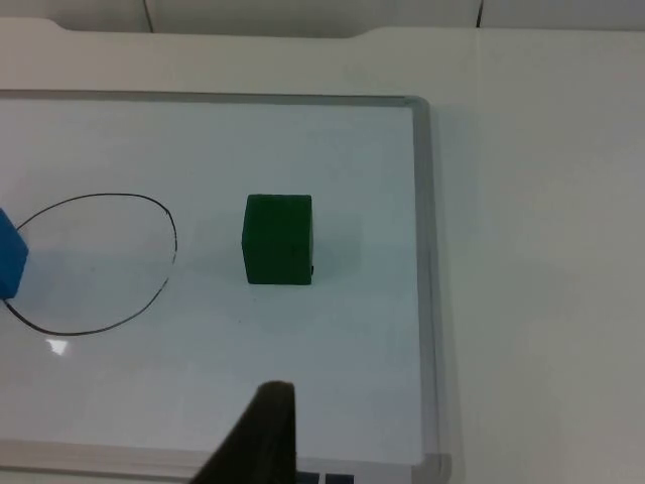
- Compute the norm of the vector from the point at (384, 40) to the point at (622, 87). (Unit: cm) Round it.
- A straight line from the point at (384, 40) to the point at (622, 87) would be 25 cm long.
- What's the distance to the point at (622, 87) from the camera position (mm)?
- From where the picture was taken, the point at (622, 87) is about 615 mm away.
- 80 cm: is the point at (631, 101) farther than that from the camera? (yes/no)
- No
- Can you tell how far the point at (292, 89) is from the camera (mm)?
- The point at (292, 89) has a depth from the camera of 637 mm.
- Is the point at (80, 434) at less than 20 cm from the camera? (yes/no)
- No
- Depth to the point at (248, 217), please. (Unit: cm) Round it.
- Seen from the camera, the point at (248, 217) lies at a depth of 44 cm.
